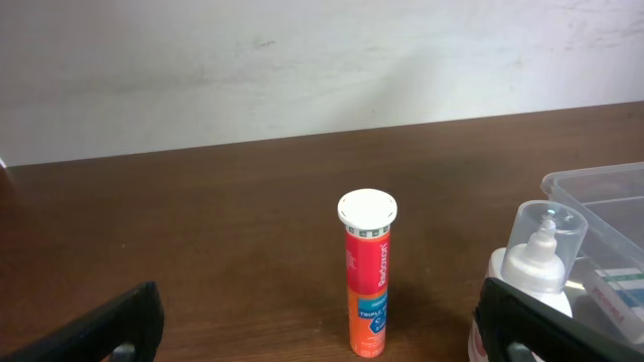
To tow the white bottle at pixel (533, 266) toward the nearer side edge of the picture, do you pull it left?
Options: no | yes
no
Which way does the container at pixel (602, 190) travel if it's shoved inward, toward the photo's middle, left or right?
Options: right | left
left
